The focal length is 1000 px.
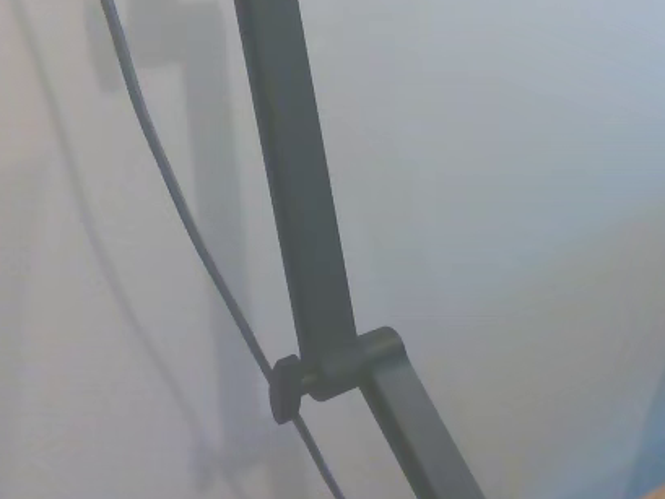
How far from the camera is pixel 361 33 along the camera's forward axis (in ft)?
2.184

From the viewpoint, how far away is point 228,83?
630 millimetres

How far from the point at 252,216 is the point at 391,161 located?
0.113 metres

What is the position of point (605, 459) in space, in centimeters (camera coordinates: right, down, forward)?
(26.4, 20.3, 96.7)

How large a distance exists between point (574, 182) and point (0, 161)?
462 millimetres

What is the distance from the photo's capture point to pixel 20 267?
59.2cm

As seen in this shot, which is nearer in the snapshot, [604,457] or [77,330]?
[77,330]

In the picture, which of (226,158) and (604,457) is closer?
(226,158)

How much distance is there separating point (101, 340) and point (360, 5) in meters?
0.272

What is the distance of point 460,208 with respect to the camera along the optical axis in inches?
30.04

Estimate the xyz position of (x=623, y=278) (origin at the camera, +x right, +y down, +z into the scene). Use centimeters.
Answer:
(26.4, 2.7, 90.0)

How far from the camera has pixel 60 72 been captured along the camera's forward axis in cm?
57.3

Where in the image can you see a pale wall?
(607,49)

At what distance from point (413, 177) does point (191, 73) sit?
19.3 centimetres

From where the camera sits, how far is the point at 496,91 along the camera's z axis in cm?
74.6

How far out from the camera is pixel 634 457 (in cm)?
99.5

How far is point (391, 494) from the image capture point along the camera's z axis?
799 millimetres
